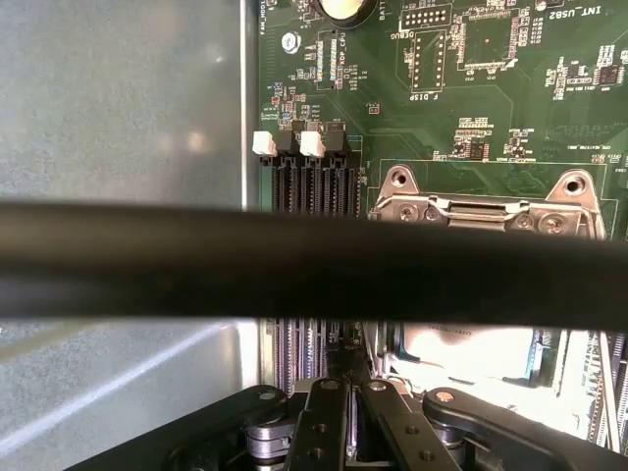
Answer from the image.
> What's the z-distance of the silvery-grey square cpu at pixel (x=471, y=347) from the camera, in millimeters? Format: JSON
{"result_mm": 137}
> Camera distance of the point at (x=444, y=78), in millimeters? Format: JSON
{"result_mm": 132}
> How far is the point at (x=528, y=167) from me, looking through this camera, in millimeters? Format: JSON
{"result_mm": 126}
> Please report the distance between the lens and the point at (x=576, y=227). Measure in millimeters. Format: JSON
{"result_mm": 121}
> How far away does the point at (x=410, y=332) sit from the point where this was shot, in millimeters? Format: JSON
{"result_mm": 146}
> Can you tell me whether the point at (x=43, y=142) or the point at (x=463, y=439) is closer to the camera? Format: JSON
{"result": "point at (x=43, y=142)"}
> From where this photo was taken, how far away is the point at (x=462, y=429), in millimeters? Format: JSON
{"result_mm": 126}
